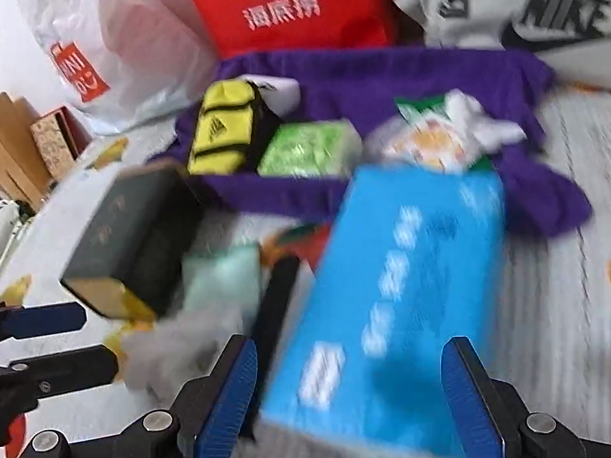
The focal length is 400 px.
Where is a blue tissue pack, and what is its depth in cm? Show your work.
Pixel: (407, 273)
Edges: (313, 287), (491, 325)
Apparent size = √((491 − 313)² + (325 − 287)²) = 182 px
True size ≈ 8.6 cm
Distance from the camera = focal length × true size / apparent size = 400 × 8.6 / 182 = 18.9 cm
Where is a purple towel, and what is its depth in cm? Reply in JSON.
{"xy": [357, 86], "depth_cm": 40.9}
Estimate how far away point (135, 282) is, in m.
0.251
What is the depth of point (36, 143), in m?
0.784
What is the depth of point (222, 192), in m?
0.319
